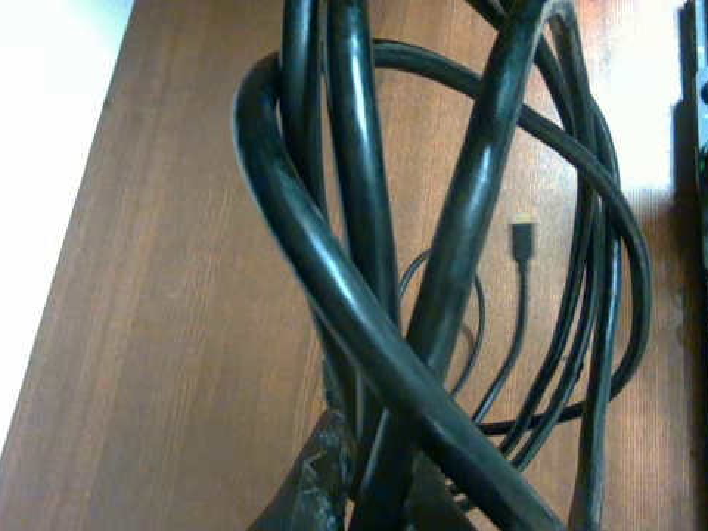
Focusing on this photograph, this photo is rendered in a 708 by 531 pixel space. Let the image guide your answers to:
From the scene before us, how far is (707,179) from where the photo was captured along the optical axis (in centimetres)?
39.9

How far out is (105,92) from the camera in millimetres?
714

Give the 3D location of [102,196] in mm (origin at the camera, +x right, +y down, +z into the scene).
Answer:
(-338, -93, 658)

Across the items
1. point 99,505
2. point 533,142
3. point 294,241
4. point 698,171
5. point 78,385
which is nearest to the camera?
point 294,241

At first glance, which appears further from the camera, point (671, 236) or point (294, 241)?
point (671, 236)

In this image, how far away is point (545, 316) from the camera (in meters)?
0.443

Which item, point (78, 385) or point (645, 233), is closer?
point (645, 233)

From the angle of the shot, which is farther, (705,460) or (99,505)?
(99,505)

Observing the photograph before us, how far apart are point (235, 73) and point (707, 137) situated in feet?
1.799

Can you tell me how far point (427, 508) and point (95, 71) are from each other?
80.3cm

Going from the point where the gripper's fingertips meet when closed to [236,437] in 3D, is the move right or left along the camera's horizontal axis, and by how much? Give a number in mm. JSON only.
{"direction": "left", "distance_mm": 125}

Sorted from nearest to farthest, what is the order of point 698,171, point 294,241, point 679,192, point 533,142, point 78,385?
point 294,241 → point 698,171 → point 679,192 → point 533,142 → point 78,385

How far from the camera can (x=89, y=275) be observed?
62.7cm

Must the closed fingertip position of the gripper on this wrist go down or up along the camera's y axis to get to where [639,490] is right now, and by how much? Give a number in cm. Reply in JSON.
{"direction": "down", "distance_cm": 15.3}

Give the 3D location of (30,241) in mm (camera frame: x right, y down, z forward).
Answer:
(-410, -31, 621)

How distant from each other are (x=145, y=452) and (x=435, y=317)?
557mm

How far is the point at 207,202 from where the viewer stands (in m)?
0.601

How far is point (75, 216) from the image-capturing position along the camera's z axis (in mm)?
664

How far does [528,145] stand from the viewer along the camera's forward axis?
494 millimetres

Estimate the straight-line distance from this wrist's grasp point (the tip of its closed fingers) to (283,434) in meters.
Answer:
0.424

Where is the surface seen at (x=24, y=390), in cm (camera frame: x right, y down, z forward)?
(-41.0, 15.5, 60.9)

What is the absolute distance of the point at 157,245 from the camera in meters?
0.607

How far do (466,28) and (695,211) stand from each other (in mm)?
320

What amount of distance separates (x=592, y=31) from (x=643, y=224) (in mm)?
228

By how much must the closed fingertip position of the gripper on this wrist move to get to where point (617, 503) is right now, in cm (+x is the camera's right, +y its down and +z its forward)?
(21.6, 16.5, 29.1)

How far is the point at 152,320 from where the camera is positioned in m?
0.578

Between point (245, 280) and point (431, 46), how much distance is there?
351 mm
